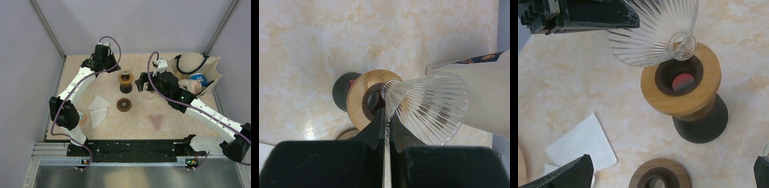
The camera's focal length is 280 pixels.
In terms of distance to the camera, between point column 702, row 135 and the wooden stand at pixel column 685, row 90 the larger belongs to point column 702, row 135.
Of the two, point column 622, row 50 and point column 572, row 86, the one nearest the camera is point column 622, row 50.
The scene depth at point column 632, row 161 is 466mm.
